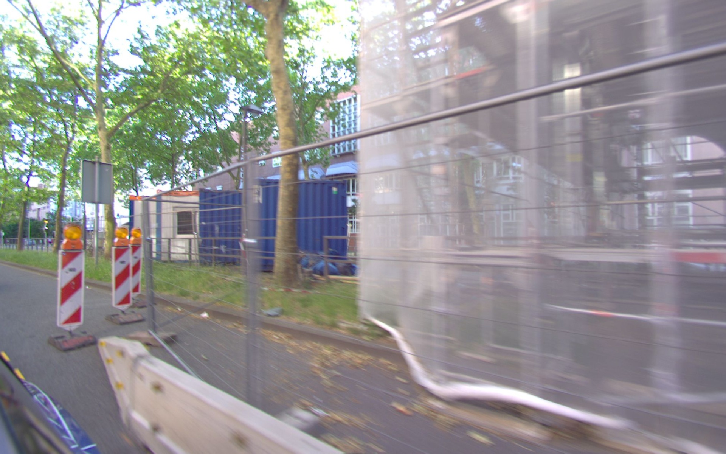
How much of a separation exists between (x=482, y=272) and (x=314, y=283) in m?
6.47

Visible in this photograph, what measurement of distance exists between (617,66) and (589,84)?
10 cm

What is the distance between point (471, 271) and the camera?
2.97 metres

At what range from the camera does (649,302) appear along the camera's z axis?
2.60 m

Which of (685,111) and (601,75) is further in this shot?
(685,111)

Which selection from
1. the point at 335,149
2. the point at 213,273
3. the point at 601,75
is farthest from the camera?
the point at 213,273

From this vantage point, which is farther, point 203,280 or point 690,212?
point 203,280

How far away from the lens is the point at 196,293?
9044mm

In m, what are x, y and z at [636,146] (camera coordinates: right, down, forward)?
(1.87, -0.52, 2.53)

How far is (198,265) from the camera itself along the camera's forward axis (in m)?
12.4

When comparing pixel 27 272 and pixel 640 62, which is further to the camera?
pixel 27 272

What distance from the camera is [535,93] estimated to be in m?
1.24

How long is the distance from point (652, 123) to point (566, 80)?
2.32 metres

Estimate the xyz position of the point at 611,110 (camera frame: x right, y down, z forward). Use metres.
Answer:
(1.75, -0.77, 2.59)

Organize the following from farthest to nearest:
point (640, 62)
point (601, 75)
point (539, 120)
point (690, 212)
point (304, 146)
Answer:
point (539, 120), point (690, 212), point (304, 146), point (601, 75), point (640, 62)

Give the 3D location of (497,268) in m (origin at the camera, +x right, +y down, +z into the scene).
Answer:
(1.06, 0.31, 2.85)

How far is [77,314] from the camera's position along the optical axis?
7.86 m

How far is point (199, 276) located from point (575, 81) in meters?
10.9

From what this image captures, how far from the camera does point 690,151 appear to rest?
7.77 ft

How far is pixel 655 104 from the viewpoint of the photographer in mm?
2480

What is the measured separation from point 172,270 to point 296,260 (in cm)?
619

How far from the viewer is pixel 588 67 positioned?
1055mm

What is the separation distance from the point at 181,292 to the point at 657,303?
9.09 m
